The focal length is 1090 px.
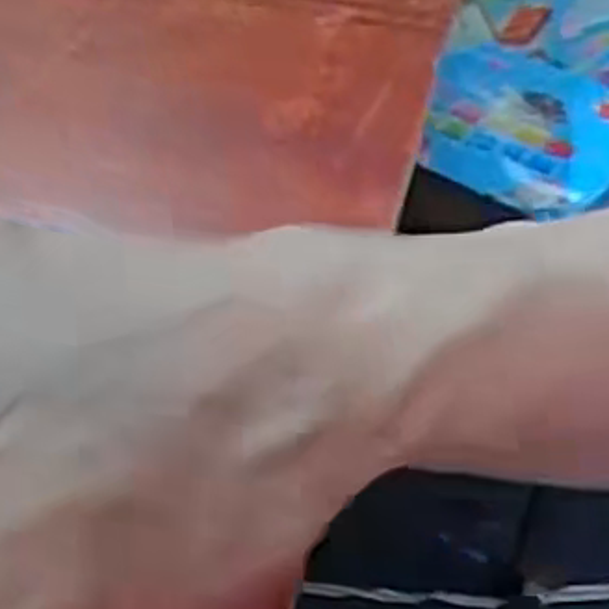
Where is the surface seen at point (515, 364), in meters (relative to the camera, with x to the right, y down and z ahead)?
(0.034, 0.010, 0.182)

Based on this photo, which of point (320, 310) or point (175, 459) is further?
point (320, 310)

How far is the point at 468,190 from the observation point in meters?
0.60

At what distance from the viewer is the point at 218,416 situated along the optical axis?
144 mm

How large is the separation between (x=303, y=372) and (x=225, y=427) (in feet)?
0.06

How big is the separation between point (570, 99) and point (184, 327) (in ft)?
1.81

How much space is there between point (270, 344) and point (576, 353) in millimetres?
63

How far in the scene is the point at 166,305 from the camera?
0.15m

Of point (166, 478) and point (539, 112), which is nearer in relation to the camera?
point (166, 478)

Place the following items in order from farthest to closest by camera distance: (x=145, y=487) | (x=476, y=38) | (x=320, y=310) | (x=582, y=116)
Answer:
1. (x=476, y=38)
2. (x=582, y=116)
3. (x=320, y=310)
4. (x=145, y=487)

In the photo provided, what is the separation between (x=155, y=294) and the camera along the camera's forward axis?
0.495ft

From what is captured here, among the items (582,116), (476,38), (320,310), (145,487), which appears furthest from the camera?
(476,38)

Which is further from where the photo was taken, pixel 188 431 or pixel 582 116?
pixel 582 116

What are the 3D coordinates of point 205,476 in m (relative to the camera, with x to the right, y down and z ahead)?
(-0.013, 0.022, 0.140)

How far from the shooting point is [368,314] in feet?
0.56

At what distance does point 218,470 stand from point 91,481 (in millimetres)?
18

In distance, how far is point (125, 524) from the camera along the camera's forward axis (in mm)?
132

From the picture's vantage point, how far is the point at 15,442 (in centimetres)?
12.9

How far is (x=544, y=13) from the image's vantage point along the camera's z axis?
0.93 meters

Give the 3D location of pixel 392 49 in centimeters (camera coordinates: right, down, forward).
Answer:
(3.2, -9.3, 39.6)

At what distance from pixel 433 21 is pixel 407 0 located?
0.69 inches

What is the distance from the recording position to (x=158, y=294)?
151 mm
